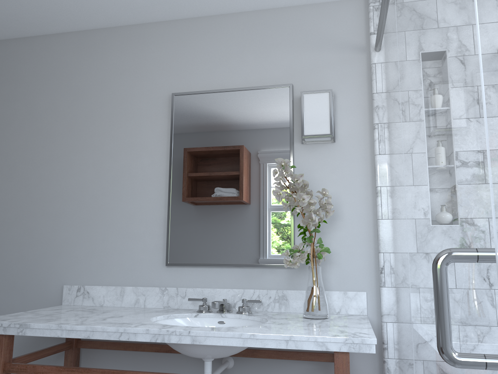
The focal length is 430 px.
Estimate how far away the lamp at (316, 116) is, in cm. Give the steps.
Opposite edges: (317, 90), (319, 143)
Actual size ≈ 27.5 cm
Size in the image = √((319 − 317)² + (143 − 90)²) = 53 px
Distance from the camera = focal length × actual size / size in the image = 430 × 27.5 / 53 = 223.1 cm
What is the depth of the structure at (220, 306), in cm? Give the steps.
Opposite edges: (189, 300), (261, 302)
Actual size ≈ 36.2 cm
Size in the image = √((261 − 189)² + (302 − 300)²) = 72 px
Distance from the camera = focal length × actual size / size in the image = 430 × 36.2 / 72 = 216.2 cm
